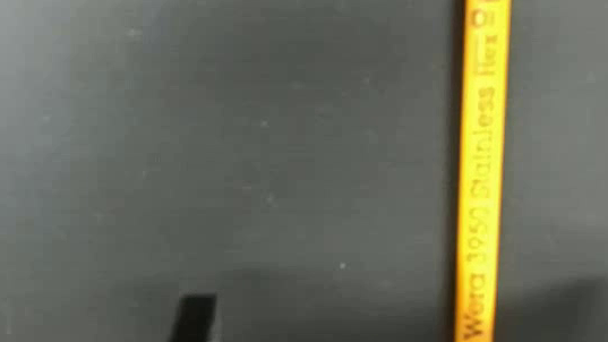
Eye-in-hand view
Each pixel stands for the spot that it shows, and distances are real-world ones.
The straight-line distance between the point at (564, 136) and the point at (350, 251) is 0.050 m.
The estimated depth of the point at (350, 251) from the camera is 0.174 m.
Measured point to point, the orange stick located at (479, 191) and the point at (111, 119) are 0.075 m apart.
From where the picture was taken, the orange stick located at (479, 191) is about 0.168 m away.
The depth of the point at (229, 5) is 0.159 m.
